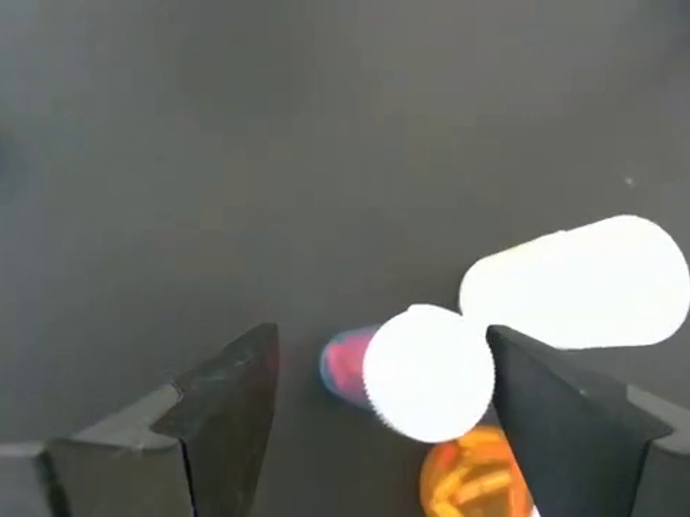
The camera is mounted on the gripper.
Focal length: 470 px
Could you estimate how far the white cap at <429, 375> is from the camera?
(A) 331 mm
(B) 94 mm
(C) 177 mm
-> B
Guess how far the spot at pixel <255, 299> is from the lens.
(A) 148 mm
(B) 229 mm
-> A
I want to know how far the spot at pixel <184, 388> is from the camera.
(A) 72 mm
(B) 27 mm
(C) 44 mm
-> A
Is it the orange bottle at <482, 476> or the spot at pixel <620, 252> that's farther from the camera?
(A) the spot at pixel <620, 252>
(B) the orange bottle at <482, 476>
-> B
